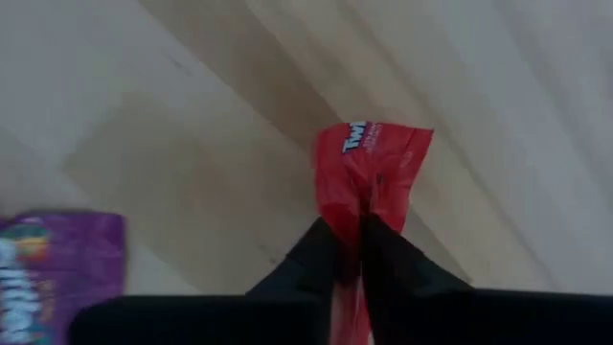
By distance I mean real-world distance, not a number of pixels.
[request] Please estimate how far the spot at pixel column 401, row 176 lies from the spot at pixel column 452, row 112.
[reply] roughly 3 centimeters
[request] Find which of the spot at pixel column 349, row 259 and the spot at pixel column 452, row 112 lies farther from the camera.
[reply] the spot at pixel column 452, row 112
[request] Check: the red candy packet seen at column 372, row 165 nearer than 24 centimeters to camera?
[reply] yes
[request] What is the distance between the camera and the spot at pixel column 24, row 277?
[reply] roughly 12 centimeters
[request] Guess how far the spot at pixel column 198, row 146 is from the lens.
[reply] roughly 11 centimeters
